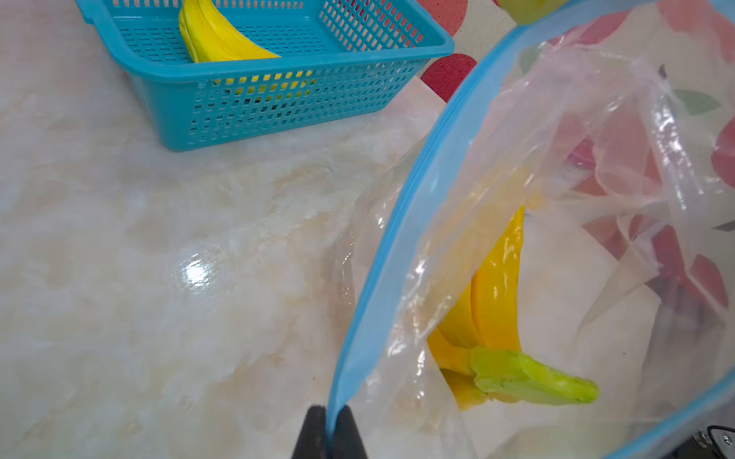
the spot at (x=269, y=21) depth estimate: 477 mm
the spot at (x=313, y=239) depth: 317 mm
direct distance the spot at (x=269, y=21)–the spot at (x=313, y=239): 334 mm
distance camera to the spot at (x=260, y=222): 303 mm
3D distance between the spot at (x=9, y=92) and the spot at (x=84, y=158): 90 mm
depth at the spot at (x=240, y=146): 340 mm
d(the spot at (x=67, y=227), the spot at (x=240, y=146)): 158 mm
